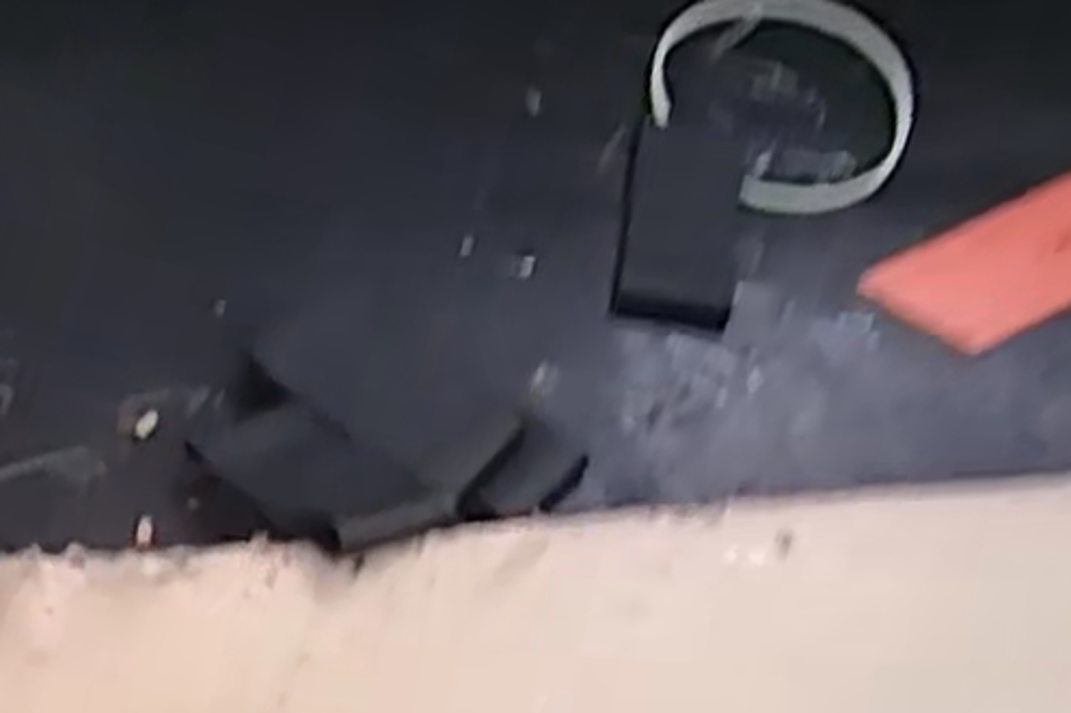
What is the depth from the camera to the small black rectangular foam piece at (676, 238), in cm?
38.1
